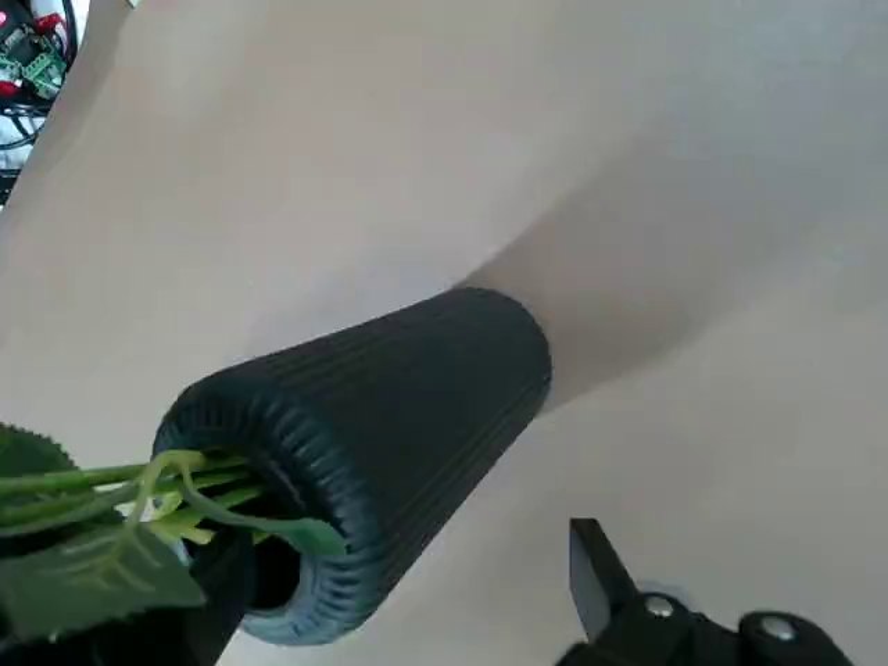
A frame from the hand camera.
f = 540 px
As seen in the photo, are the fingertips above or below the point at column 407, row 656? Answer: above
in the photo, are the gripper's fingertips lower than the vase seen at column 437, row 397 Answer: yes
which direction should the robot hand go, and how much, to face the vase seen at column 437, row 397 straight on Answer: right: 0.2 inches, up: 1.1 inches
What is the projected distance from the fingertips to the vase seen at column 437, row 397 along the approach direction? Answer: roughly 1.7 inches
